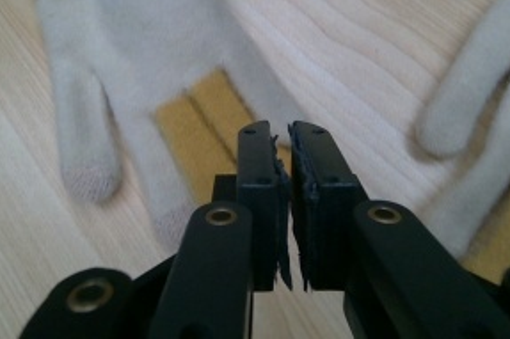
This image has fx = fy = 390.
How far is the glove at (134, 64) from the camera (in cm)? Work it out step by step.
Actual size ≈ 10.0 cm
Endpoints: (57, 115), (226, 4)
Apparent size = √((226 − 57)² + (115 − 4)²) = 202 px
Distance = focal length × actual size / apparent size = 390 × 10.0 / 202 = 19.3 cm
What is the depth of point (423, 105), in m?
0.177
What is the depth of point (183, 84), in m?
0.186
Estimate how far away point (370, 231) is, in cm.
6.5
